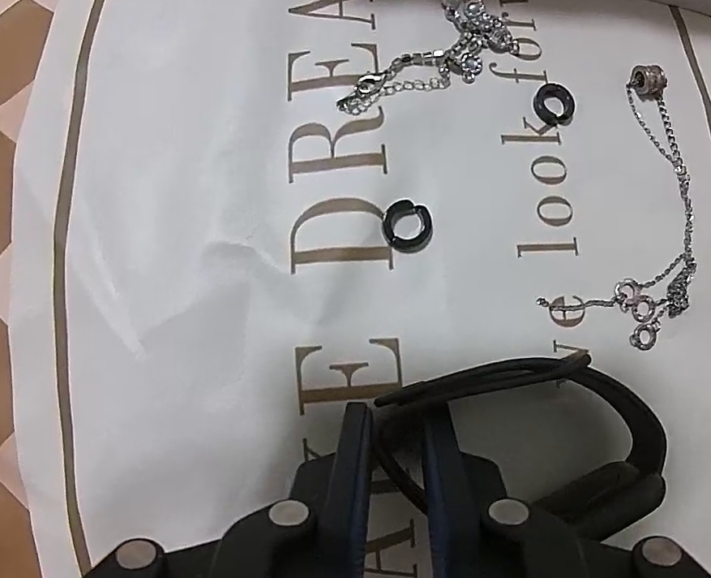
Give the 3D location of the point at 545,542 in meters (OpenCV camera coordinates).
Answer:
(0.030, 0.041, 0.069)

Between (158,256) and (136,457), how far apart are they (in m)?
0.058

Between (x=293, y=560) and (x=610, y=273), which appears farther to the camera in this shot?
(x=610, y=273)

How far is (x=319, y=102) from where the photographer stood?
14.0 centimetres

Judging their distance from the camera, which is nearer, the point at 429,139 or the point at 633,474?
the point at 633,474

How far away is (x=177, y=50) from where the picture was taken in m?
0.143

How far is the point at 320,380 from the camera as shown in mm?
131

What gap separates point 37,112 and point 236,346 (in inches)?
4.33

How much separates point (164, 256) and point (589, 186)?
0.420 feet

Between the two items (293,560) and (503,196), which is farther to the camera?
(503,196)

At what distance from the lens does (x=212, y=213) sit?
0.446ft

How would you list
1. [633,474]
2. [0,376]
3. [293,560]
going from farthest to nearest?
[0,376], [633,474], [293,560]

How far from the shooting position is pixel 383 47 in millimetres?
143

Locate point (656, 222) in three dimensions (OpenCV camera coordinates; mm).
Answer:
(95, -21, 137)

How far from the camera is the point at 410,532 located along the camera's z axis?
0.411ft

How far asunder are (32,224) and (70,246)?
0.019m

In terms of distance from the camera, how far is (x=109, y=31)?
5.66 inches

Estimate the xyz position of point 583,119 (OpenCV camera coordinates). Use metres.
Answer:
(0.072, -0.054, 0.141)

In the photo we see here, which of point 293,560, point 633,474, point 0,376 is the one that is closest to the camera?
point 293,560

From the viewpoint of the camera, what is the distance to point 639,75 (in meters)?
0.141

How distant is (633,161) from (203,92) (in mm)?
138

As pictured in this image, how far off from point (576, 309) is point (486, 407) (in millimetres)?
39

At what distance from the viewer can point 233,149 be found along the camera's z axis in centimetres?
13.8
